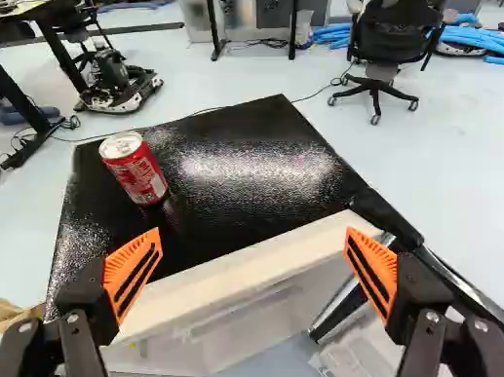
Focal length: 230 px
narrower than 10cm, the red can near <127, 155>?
yes
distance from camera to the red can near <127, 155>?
29.8cm
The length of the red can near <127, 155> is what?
11.5cm
